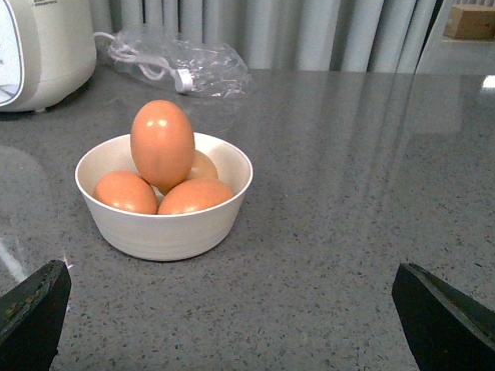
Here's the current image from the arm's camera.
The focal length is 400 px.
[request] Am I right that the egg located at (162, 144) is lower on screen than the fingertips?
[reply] No.
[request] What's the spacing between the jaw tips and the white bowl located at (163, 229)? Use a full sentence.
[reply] The distance separating the white bowl located at (163, 229) from the fingertips is 0.130 metres.
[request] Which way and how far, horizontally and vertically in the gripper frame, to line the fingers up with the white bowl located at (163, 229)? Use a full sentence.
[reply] Move the gripper 0.025 metres to the left and 0.067 metres down.
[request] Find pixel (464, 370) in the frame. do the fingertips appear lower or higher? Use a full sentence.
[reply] The fingertips are higher in the frame.
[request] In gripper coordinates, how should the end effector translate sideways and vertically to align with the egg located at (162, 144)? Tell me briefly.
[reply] It's 0.027 metres to the left and 0.035 metres down.
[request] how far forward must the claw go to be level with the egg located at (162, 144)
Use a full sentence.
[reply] The remaining forward travel before the fingers are even with the egg located at (162, 144) is 0.156 metres.
